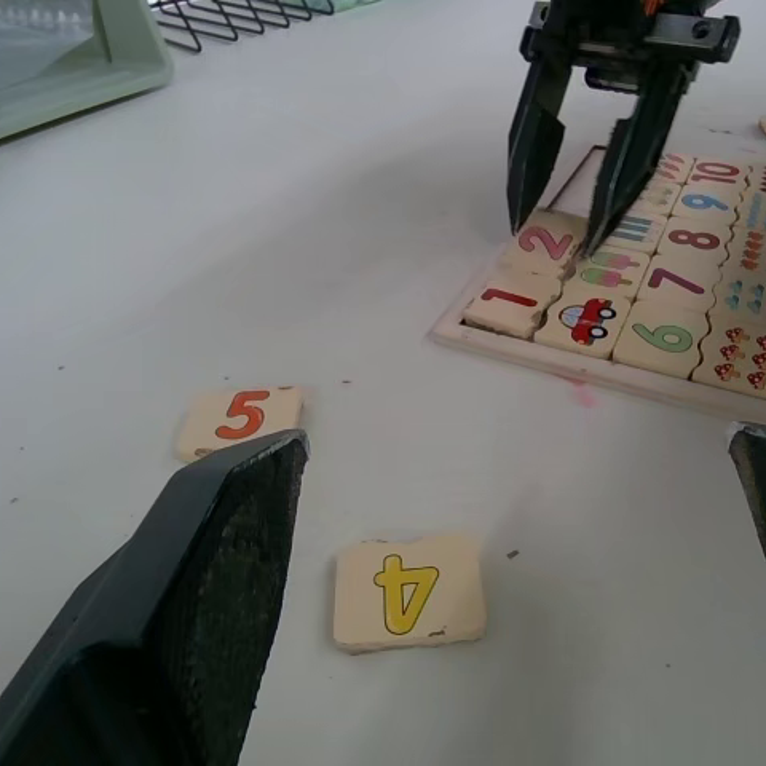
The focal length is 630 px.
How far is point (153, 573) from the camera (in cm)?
6.0
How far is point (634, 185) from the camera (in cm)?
23.7
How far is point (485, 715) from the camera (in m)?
0.132
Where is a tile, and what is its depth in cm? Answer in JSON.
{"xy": [402, 594], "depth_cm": 14.7}
